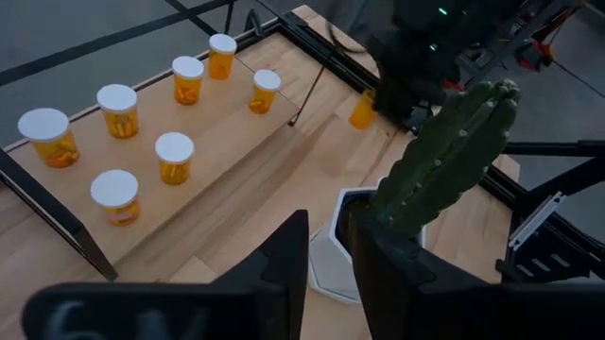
Q: If this photo were mirrored horizontally, on which side of the cactus would the gripper appear, right or left?
[A] left [B] right
A: B
Q: If the goal is to get the cactus farther from the photo's vertical midline, should I tap its left or right side?
[A] left [B] right
A: A
